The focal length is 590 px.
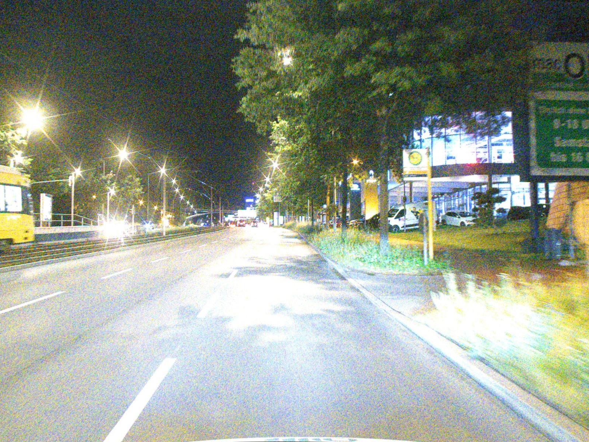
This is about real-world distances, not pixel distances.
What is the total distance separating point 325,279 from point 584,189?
52.4 feet

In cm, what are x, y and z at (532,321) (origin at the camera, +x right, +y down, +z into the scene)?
(243, 98, 615)

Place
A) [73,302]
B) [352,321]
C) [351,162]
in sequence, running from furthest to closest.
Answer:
[351,162] → [73,302] → [352,321]

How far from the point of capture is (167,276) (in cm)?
1630

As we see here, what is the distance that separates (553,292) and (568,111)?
50.0ft

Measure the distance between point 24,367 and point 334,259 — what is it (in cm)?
1668

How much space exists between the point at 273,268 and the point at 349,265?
2.54 metres

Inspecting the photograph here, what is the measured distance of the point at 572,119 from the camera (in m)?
21.9

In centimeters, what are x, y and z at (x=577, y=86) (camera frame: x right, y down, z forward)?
(1034, -468, 2193)

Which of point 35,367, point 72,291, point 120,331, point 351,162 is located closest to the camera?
point 35,367

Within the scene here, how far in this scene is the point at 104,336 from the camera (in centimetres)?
792

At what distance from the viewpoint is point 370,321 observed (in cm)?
940

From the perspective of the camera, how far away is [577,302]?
8244 mm

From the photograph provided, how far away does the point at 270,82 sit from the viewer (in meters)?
19.8

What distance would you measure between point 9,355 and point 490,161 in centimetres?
5760

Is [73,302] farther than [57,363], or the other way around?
[73,302]

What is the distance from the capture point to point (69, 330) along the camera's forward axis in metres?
8.33

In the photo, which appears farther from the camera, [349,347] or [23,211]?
[23,211]

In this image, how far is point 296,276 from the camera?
17.1m

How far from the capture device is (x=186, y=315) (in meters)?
9.64

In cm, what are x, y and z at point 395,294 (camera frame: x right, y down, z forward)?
(217, 151, 1285)

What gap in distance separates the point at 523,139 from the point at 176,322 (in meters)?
16.8

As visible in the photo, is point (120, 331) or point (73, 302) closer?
point (120, 331)
